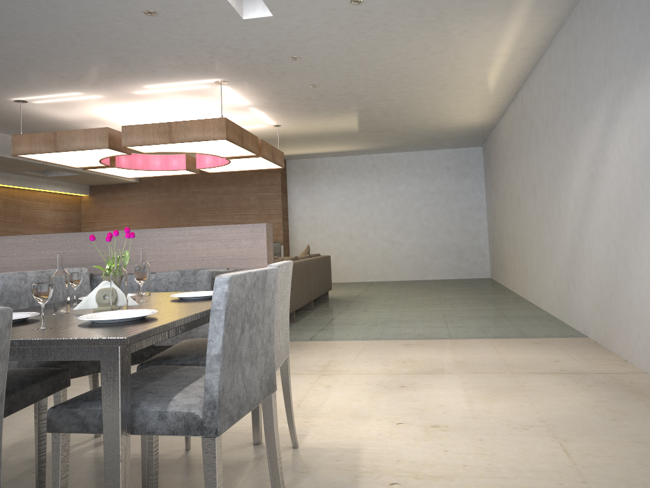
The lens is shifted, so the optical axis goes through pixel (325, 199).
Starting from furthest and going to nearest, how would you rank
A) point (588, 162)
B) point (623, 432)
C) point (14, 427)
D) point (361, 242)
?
point (361, 242) > point (588, 162) > point (14, 427) > point (623, 432)

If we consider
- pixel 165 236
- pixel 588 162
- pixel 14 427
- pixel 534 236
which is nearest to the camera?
pixel 14 427

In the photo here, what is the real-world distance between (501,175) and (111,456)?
789cm

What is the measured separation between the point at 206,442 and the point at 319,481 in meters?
0.79

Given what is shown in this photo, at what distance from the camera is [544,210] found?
567 cm

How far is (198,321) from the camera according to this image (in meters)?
1.81

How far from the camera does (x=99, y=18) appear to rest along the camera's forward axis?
404 cm

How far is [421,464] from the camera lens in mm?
2058

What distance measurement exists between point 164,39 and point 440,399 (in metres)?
3.39

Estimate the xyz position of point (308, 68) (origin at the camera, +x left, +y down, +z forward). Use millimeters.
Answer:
(157, -1269, 5446)

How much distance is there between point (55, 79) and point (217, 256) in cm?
242

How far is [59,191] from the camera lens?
34.8 feet

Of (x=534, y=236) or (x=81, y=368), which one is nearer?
(x=81, y=368)

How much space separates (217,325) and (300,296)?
4.67 m

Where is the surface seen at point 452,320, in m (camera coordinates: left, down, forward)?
(-1.25, 1.18, 5.51)

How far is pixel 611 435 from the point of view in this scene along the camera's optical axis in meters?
2.27

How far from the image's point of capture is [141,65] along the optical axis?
5.11 m

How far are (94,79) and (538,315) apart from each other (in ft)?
16.3

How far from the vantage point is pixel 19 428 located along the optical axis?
8.84ft

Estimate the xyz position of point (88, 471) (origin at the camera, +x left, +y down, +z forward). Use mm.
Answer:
(897, 1031, 2128)

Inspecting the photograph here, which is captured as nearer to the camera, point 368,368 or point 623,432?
point 623,432

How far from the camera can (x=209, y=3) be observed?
12.7 ft
